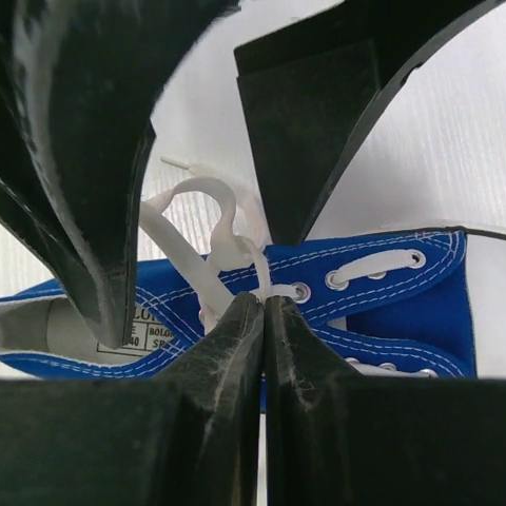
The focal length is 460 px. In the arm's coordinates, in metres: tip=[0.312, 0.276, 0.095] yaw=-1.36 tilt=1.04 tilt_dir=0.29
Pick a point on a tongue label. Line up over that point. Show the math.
Tongue label: pixel (149, 336)
Going straight down, the gripper lands at: (263, 307)
Error right in the picture ≈ -0.053 m
Error up in the picture ≈ -0.010 m
Picture right, in the arm's axes = (cos(yaw), sin(yaw)) = (cos(-1.36), sin(-1.36)) = (0.209, -0.978)
Picture up, in the arm's axes = (-sin(yaw), cos(yaw)) = (0.978, 0.209)
Move = error right * picture right + error up * picture up = -0.053 * (0.209, -0.978) + (-0.010) * (0.978, 0.209) = (-0.021, 0.050) m
New position = tip + move = (0.312, 0.276) + (-0.021, 0.050) = (0.291, 0.326) m
Length of the move = sqrt((-0.021)^2 + 0.050^2) = 0.054 m
Lined up already (within 0.02 m)? 0.054 >= 0.02, so no
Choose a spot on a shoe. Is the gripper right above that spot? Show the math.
Shoe: pixel (434, 300)
Going straight down, the gripper lands at: (263, 307)
Error right in the picture ≈ 0.063 m
Error up in the picture ≈ 0.005 m
Picture right, in the arm's axes = (cos(yaw), sin(yaw)) = (cos(-1.36), sin(-1.36)) = (0.209, -0.978)
Picture up, in the arm's axes = (-sin(yaw), cos(yaw)) = (0.978, 0.209)
Move = error right * picture right + error up * picture up = 0.063 * (0.209, -0.978) + 0.005 * (0.978, 0.209) = (0.018, -0.061) m
New position = tip + move = (0.312, 0.276) + (0.018, -0.061) = (0.330, 0.215) m
Length of the move = sqrt(0.018^2 + (-0.061)^2) = 0.064 m
Lined up (within 0.02 m)? 0.064 >= 0.02, so no
